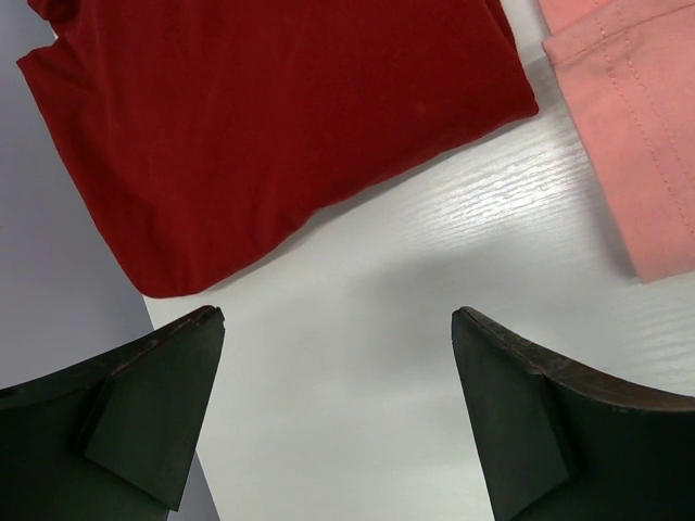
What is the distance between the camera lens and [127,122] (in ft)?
0.848

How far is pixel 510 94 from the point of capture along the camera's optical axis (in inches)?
6.09

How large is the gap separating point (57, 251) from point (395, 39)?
0.293 meters

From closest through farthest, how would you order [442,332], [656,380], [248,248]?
[656,380] < [442,332] < [248,248]

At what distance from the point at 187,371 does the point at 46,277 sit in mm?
256

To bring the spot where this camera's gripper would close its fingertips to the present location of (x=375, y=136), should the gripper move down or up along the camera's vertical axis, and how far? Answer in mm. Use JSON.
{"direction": "up", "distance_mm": 69}

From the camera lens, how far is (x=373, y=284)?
22.1cm

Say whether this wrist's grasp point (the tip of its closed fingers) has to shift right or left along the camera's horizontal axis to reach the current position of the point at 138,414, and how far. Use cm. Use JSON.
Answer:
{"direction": "left", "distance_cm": 4.1}

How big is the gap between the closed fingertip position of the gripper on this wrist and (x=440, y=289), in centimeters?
7.2

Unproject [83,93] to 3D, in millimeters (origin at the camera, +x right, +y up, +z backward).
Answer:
(-177, 114, -277)

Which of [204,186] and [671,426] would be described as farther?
[204,186]

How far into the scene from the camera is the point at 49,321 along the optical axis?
30.0cm

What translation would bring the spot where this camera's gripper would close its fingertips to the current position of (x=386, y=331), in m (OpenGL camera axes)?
(0.024, -0.017, -0.071)

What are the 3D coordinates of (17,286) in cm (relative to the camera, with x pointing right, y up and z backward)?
(-23.1, -1.3, -29.1)

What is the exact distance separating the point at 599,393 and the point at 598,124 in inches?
4.69

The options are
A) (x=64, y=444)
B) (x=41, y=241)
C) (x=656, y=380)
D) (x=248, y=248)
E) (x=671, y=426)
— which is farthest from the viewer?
(x=41, y=241)

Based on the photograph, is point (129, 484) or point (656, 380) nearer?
point (129, 484)

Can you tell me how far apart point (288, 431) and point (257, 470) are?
0.047 metres

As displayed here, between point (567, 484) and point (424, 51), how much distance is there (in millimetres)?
149

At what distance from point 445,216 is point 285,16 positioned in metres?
0.119

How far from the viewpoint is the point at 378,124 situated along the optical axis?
17.2 centimetres

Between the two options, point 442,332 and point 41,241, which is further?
point 41,241

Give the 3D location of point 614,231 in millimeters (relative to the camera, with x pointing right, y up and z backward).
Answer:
(102, 14, -163)

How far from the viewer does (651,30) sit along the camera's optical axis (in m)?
0.143

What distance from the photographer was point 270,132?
0.204 meters

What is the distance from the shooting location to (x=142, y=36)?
243 mm

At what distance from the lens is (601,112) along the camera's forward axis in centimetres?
15.2
